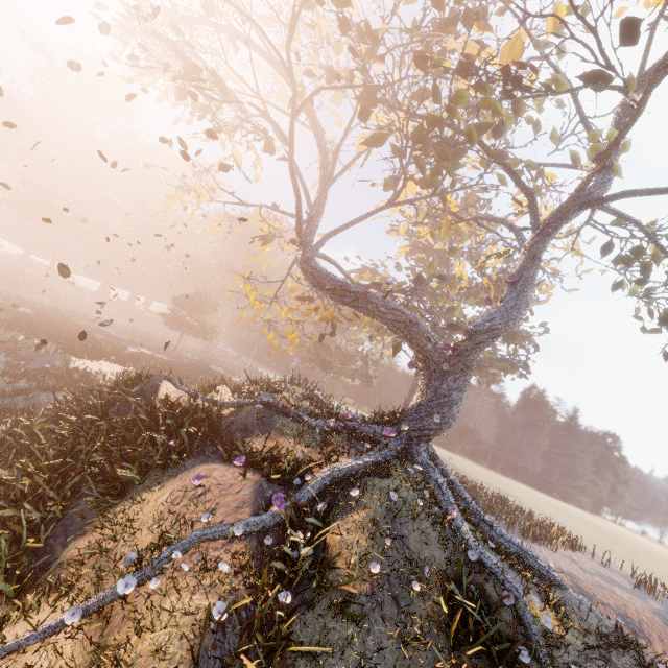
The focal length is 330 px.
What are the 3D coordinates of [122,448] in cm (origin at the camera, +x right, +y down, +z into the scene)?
(-606, 328, 958)

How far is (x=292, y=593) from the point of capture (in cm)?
638

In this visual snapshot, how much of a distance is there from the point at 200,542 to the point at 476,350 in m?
10.5

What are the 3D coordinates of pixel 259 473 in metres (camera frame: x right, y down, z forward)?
(-2.10, 3.92, 9.39)

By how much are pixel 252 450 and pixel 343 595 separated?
4838 millimetres

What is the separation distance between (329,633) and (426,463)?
6.17 metres

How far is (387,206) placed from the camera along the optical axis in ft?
51.0

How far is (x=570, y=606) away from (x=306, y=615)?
7.13 meters

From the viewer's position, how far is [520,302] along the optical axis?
12.6 m

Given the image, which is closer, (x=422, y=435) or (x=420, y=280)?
(x=422, y=435)

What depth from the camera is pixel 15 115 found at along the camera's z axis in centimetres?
5100

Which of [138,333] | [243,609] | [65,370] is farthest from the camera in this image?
[138,333]

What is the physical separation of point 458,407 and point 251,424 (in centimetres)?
759

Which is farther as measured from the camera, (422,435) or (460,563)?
(422,435)

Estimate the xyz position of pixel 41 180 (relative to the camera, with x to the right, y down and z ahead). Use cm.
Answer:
(-4588, -2413, 5234)

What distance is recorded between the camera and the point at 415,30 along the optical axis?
10344mm

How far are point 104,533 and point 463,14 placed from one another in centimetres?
2116

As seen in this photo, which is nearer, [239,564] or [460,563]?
[239,564]

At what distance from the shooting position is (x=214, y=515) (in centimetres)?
770

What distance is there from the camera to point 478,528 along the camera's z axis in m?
10.2

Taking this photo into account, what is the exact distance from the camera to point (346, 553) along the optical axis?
7.62 m

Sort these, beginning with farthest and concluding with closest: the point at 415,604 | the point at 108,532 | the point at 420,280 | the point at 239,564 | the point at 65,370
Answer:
the point at 65,370 > the point at 420,280 > the point at 108,532 > the point at 415,604 > the point at 239,564

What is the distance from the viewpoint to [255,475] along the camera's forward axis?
29.9ft
